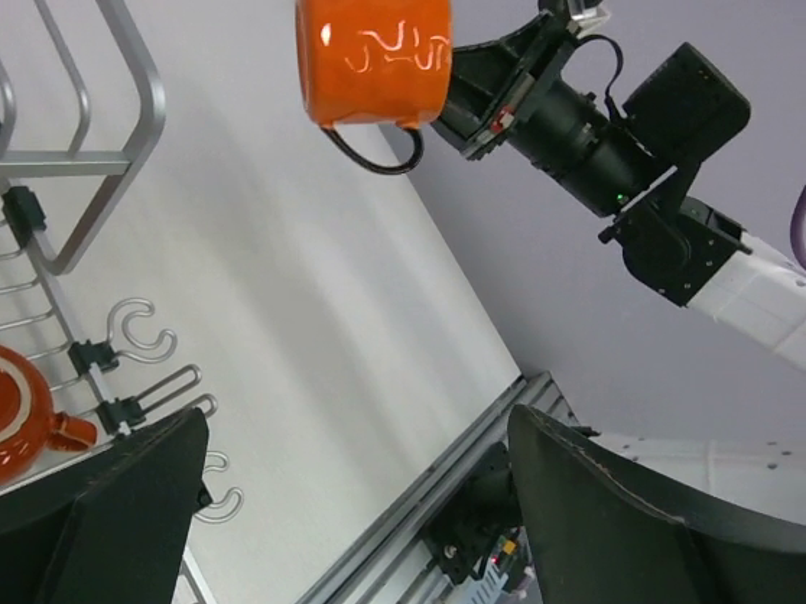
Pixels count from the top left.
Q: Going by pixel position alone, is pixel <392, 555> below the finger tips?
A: Yes
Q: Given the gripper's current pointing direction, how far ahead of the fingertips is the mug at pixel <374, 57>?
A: About 25.5 centimeters
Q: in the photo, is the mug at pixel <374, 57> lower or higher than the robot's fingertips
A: Higher
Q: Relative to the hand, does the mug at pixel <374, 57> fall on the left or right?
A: Right
